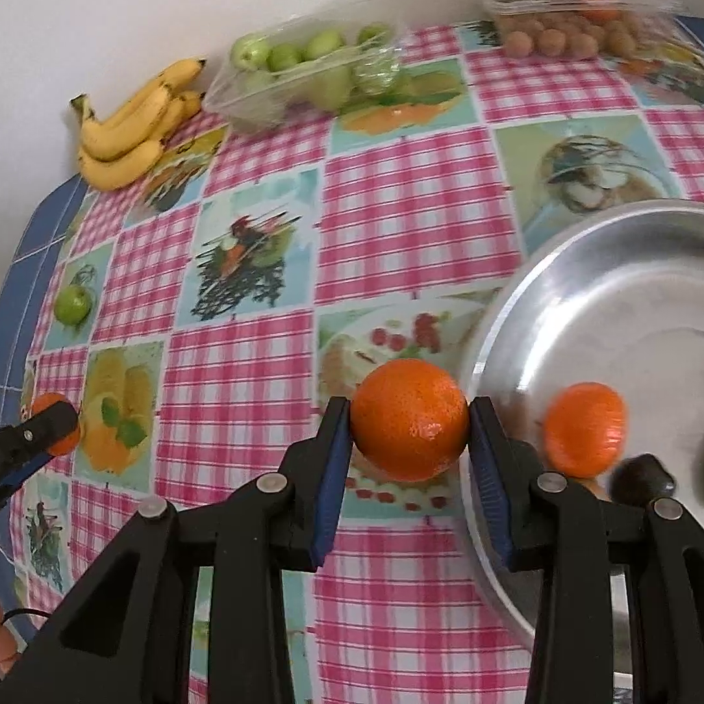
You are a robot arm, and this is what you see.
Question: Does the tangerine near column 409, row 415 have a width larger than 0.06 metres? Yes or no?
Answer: no

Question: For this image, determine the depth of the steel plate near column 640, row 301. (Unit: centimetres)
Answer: 18.4 centimetres

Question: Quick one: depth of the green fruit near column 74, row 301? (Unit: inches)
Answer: 11.2 inches

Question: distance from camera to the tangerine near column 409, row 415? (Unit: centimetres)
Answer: 10.4 centimetres

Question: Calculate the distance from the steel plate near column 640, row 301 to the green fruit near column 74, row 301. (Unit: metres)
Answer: 0.452 metres

